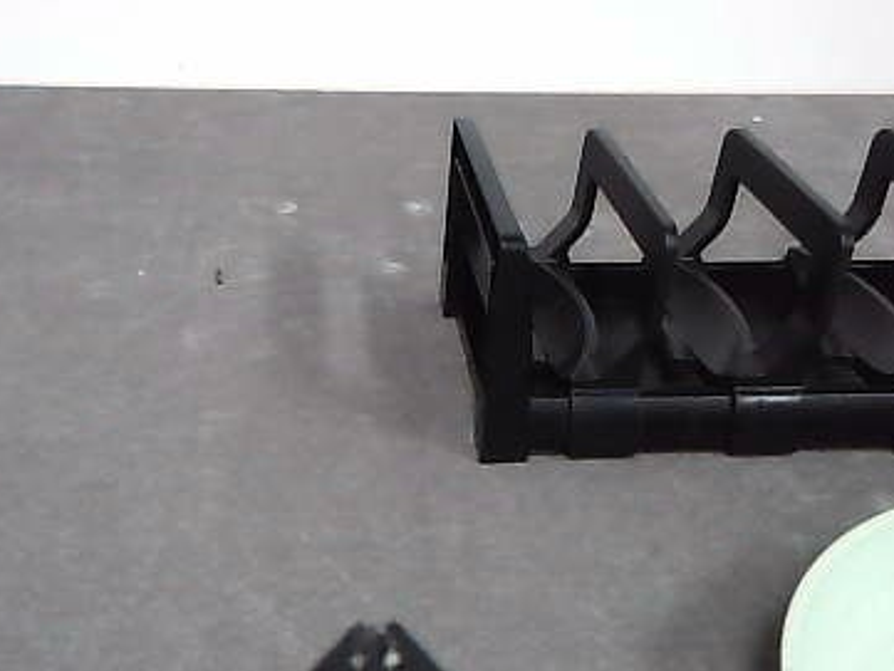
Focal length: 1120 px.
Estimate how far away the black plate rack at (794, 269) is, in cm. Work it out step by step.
True size ≈ 9.5 cm
Endpoints: (794, 172), (794, 449)
Size in pixels = 449 - 172 = 277 px
Depth = focal length * true size / size in pixels = 1120 * 9.5 / 277 = 38.4 cm
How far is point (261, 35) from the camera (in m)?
0.699
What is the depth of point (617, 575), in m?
0.323
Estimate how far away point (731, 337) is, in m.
0.380
